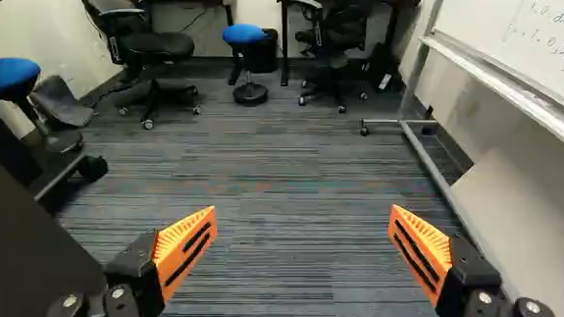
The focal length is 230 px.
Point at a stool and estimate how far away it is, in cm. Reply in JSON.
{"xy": [242, 36], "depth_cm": 171.9}
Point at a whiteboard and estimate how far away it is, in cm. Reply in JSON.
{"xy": [521, 2], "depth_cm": 77.9}
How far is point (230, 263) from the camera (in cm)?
101.2
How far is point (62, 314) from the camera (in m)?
0.09
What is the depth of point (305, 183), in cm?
137.8
